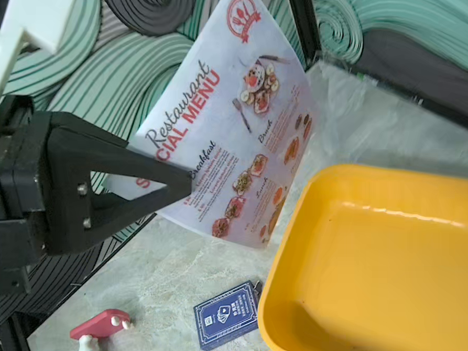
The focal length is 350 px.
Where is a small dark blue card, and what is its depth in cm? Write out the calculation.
Location: (226, 314)
Edge pixels: (221, 294), (240, 335)
Size in the image = √((240 − 221)² + (335 − 294)²) = 45 px
Physical size ≈ 6.1 cm
Depth = focal length × physical size ÷ size in the image = 350 × 6.1 ÷ 45 = 47.4 cm
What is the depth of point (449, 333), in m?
0.411
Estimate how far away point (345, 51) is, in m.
0.662
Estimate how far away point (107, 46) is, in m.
0.506
